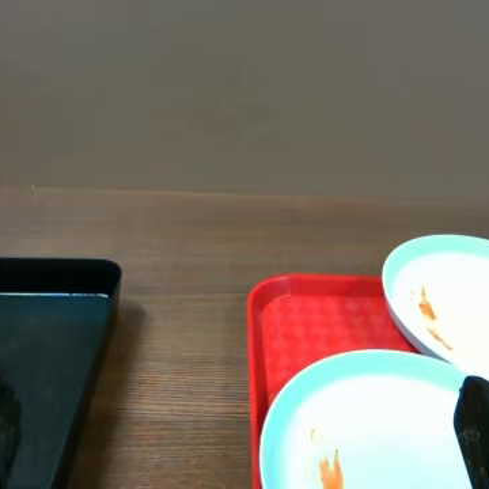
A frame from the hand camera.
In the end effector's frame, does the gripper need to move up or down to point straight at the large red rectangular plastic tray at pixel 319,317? down
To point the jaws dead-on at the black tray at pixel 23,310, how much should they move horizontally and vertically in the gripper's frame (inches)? 7.1 in to the left; 5.5 in down
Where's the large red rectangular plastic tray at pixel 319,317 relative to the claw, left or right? right
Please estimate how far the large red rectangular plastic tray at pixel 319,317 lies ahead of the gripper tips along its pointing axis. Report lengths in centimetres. 24.9 cm
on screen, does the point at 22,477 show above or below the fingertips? below
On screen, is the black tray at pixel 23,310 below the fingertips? no
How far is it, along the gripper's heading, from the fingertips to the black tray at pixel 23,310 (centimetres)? 23.9 cm
